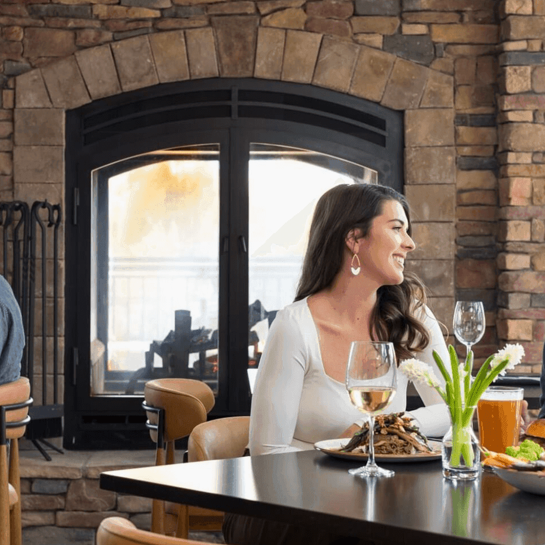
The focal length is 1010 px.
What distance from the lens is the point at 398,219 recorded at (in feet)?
8.85

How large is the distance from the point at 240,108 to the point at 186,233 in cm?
66

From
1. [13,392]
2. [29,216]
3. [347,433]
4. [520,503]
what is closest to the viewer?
[520,503]

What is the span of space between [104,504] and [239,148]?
176cm

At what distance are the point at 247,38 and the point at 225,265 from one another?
1.08m

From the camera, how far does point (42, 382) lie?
4.68 meters

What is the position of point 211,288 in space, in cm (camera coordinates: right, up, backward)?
(-29, -8, -485)

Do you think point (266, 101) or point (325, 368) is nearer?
point (325, 368)

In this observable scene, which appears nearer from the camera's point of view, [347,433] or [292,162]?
[347,433]

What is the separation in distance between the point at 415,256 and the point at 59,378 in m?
1.77

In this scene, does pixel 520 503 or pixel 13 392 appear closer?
pixel 520 503

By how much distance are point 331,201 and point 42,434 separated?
8.19ft

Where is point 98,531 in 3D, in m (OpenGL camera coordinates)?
(-0.27, -0.40, -1.53)

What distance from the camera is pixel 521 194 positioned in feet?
15.4

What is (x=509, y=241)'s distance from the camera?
15.4ft

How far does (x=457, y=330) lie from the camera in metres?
2.16

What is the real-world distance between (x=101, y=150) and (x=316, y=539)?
3.04m

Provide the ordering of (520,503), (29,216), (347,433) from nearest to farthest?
1. (520,503)
2. (347,433)
3. (29,216)

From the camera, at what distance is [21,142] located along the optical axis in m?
4.74

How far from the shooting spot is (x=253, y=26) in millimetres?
4811

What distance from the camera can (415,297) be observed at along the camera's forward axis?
2.71m

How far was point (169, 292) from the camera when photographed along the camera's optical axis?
4849 millimetres

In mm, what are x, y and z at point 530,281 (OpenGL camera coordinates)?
(1185, -43, -4694)
